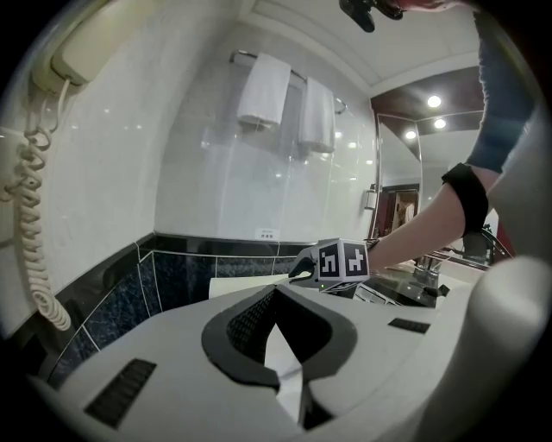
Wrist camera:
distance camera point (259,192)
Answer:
18.3 inches
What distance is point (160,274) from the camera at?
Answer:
14.2 inches
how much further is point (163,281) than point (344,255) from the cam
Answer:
7.5 inches
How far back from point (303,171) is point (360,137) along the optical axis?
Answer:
5.5 inches
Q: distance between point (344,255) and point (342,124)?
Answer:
30.5 inches
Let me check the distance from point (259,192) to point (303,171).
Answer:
8.5 inches
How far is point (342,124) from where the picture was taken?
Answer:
23.3 inches
